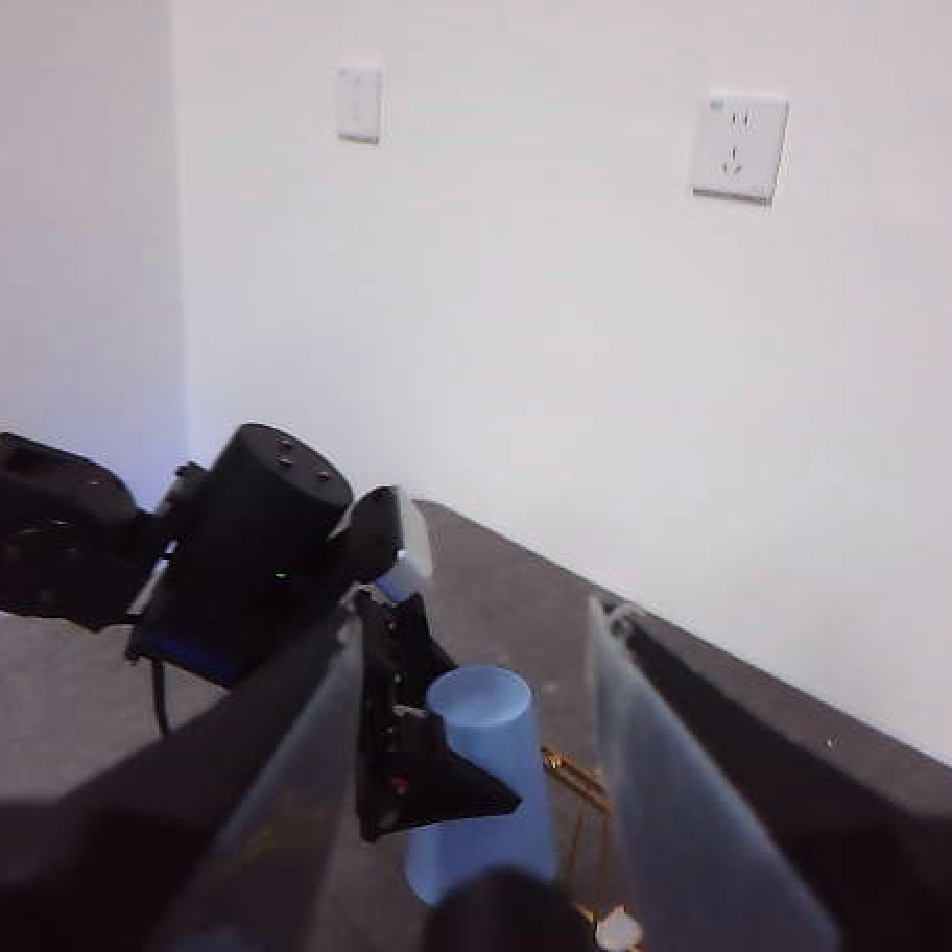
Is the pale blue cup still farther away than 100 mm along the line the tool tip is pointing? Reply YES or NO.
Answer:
YES
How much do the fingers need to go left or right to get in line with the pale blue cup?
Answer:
3 mm left
